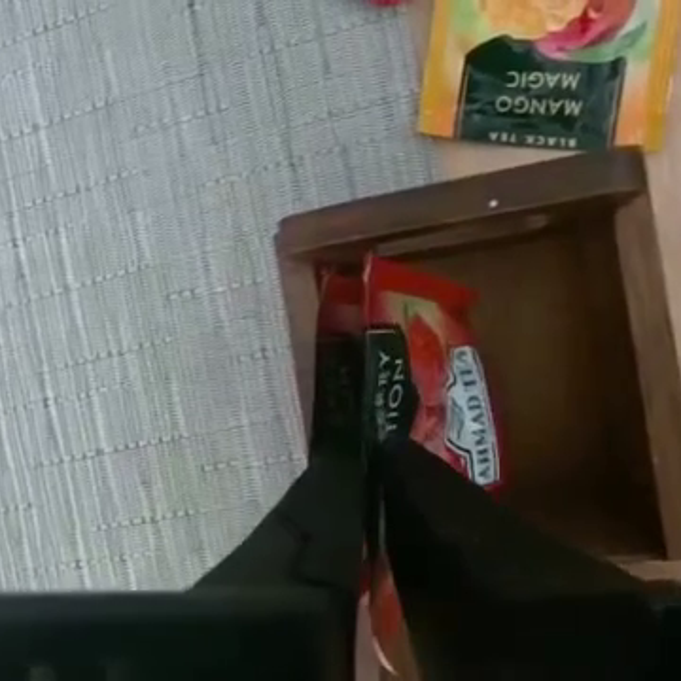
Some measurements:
Looking at the red sachet at 436,381, you'd find the gripper off to the left in this shot.
The red sachet at 436,381 is placed, relative to the orange mango sachet at 549,67, to the left in this shot.
Sliding the orange mango sachet at 549,67 over to the red sachet at 436,381 would move it in the image in this vertical direction: down.
